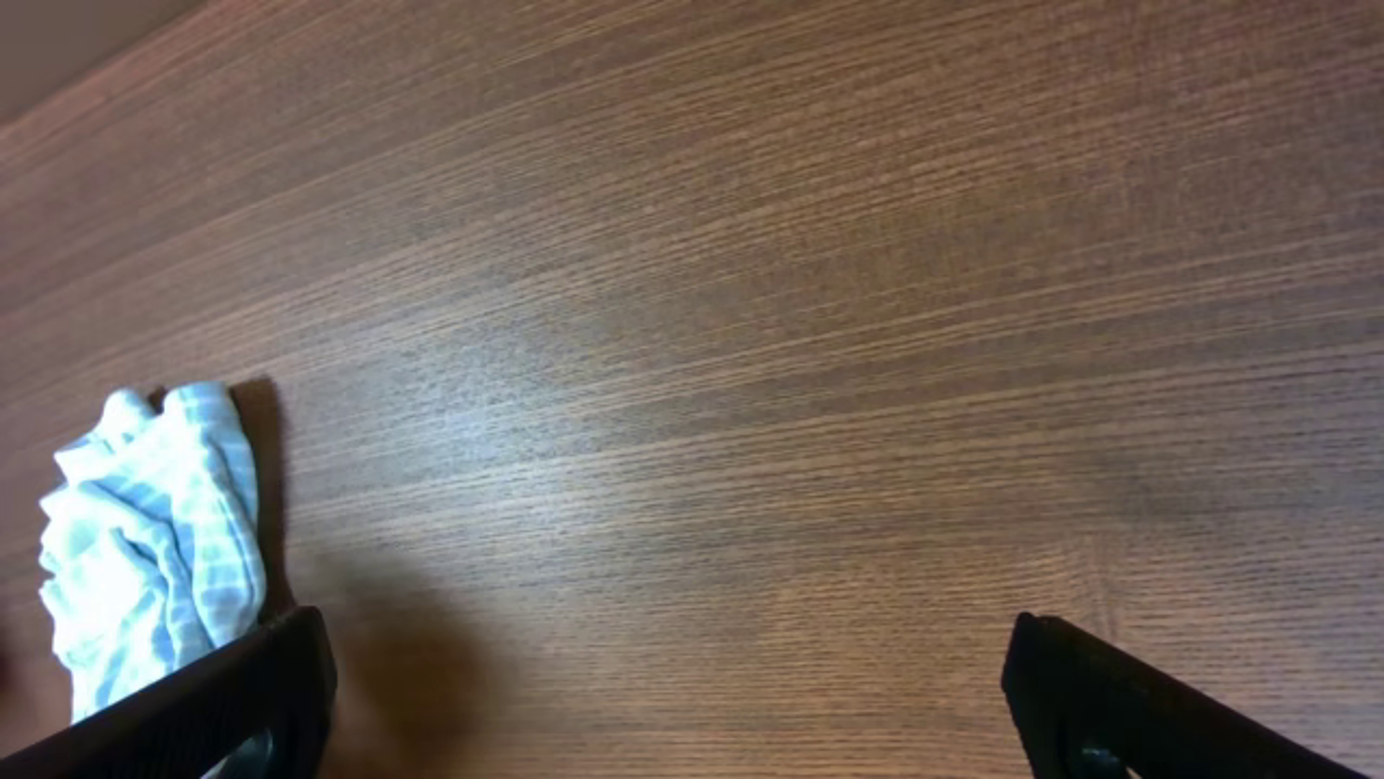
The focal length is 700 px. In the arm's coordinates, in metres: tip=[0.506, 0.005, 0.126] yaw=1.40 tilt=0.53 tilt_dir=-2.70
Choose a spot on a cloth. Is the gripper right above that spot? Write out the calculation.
Cloth: pixel (152, 593)
Spot straight below the gripper: (822, 496)
Gap right in the image ≈ -0.282 m
Gap up in the image ≈ -0.056 m
Image right, in the arm's axes = (cos(yaw), sin(yaw)) = (cos(1.40), sin(1.40)) = (0.170, 0.985)
Image up, in the arm's axes = (-sin(yaw), cos(yaw)) = (-0.985, 0.170)
Move = gap right × image right + gap up × image up = -0.282 × (0.170, 0.985) + (-0.056) × (-0.985, 0.170) = (0.007, -0.287) m
Goal = tip + move = (0.506, 0.005) + (0.007, -0.287) = (0.513, -0.282) m
Length of the move = √(0.007² + (-0.287)²) = 0.287 m
Lined up (within 0.02 m)? 0.287 ≥ 0.02, so no
